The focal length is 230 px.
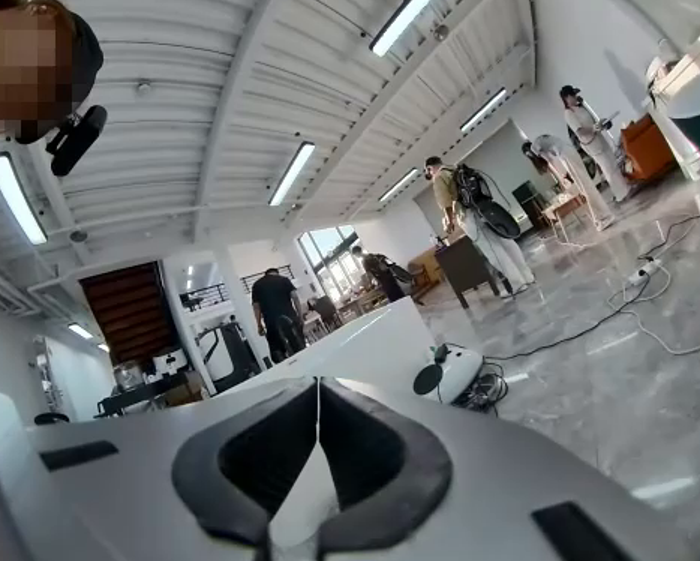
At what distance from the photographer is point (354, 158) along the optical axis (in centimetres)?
368.1

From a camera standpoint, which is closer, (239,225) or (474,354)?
(474,354)

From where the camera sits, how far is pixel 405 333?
1370 millimetres

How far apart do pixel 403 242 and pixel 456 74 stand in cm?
346.4

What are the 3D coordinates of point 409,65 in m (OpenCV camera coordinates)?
(0.826, -2.601, 2.101)

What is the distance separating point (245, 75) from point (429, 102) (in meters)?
3.157

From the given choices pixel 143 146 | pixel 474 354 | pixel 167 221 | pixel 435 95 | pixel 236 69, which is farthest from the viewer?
pixel 435 95

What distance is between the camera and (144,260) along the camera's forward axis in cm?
257.5

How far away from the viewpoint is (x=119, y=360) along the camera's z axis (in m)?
2.905

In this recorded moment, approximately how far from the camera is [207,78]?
1.289 metres

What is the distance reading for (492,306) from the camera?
6.984 ft

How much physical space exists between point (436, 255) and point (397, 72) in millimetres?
2370

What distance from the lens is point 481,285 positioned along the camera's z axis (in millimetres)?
3192

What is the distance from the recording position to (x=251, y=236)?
3881 mm

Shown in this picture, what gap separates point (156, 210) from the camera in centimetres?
213.0

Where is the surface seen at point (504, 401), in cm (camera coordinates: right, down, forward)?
(69.5, 53.5, 86.7)

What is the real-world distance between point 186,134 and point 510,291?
3609 millimetres

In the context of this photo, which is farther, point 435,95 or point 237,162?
point 435,95

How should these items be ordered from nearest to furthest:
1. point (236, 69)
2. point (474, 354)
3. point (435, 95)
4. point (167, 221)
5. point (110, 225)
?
point (474, 354) → point (236, 69) → point (110, 225) → point (167, 221) → point (435, 95)

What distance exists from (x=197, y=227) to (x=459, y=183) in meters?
3.419

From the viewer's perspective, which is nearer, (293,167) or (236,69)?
(236,69)

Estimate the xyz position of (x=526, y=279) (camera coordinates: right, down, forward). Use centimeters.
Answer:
(174.0, 1.2, 197.9)

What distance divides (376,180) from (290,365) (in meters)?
4.461
